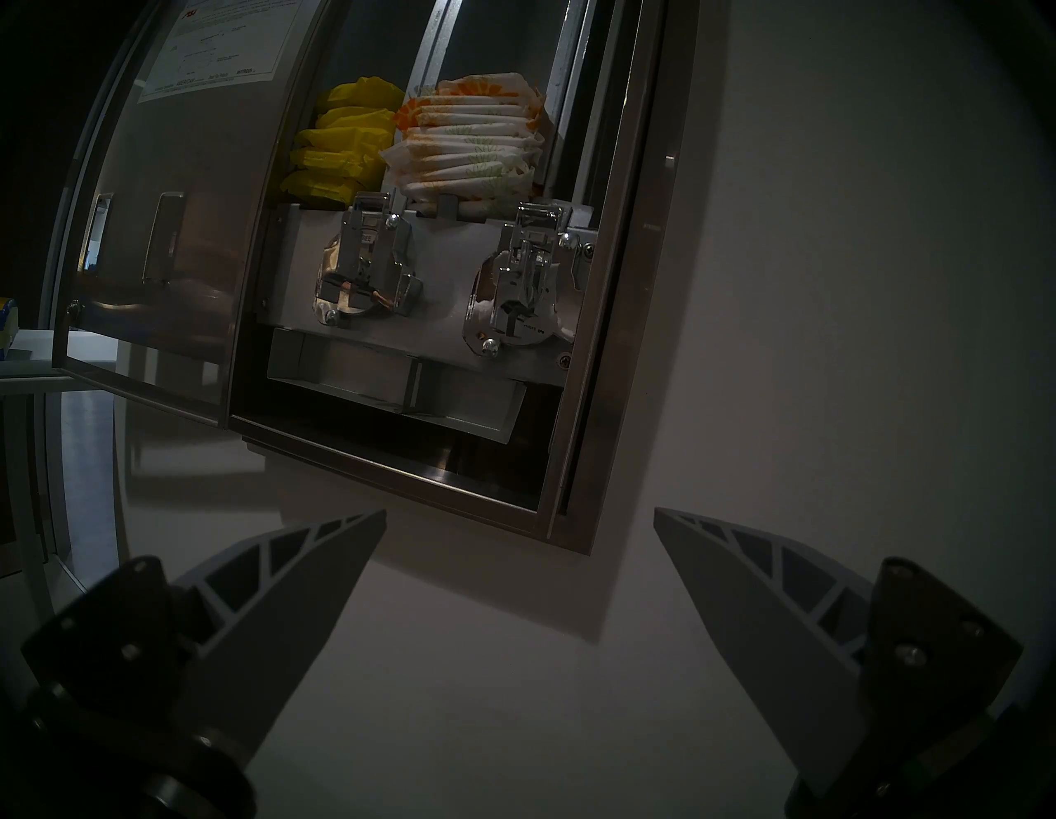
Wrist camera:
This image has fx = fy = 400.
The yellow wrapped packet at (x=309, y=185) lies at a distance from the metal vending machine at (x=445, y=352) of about 19.5 centimeters.
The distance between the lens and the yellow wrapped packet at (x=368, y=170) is 28.7 centimeters.
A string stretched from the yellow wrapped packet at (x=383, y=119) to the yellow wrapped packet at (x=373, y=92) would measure 2.9 centimeters.
